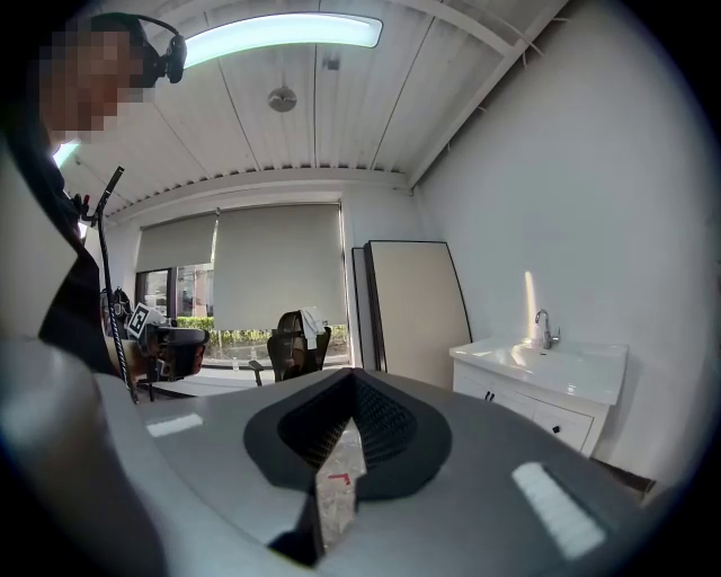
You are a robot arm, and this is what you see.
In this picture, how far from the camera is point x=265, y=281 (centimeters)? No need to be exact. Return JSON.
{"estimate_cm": 199}

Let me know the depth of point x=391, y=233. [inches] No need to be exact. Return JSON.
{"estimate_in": 85}

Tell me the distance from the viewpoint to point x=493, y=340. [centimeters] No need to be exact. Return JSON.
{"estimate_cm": 113}

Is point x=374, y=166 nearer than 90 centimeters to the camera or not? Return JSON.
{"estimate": false}

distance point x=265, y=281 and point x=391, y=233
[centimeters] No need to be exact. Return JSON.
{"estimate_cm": 173}

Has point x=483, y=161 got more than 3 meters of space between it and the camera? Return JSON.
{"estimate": false}

